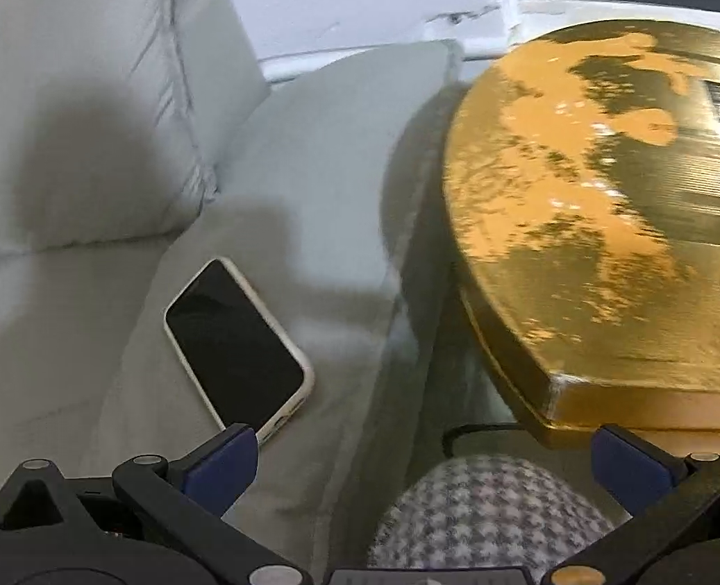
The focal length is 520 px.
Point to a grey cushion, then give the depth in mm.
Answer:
[42, 94], 504 mm

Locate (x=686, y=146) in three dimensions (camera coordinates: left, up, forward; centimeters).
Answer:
(-19.3, 9.0, 25.7)

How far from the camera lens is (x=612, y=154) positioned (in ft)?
0.88

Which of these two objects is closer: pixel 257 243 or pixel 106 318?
pixel 257 243

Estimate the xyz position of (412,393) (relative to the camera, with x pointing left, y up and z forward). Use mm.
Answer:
(-38, -76, 381)

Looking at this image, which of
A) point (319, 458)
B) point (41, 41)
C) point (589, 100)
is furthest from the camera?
point (41, 41)

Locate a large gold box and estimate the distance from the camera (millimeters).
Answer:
[693, 261], 220 millimeters

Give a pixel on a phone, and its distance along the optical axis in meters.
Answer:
(235, 348), 0.381 meters

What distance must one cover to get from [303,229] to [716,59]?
0.36 m

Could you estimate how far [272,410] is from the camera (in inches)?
13.58

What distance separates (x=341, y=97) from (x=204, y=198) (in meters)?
0.19

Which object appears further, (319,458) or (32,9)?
(32,9)

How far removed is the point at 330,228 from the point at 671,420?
297 millimetres

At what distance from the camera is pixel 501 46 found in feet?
1.83

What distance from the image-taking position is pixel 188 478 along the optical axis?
0.10 m

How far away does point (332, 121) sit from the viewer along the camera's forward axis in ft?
1.62

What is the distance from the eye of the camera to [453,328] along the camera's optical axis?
1.303 feet

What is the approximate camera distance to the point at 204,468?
4.30 inches

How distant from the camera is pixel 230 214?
1.578 ft

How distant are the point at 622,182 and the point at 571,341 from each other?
0.343 feet
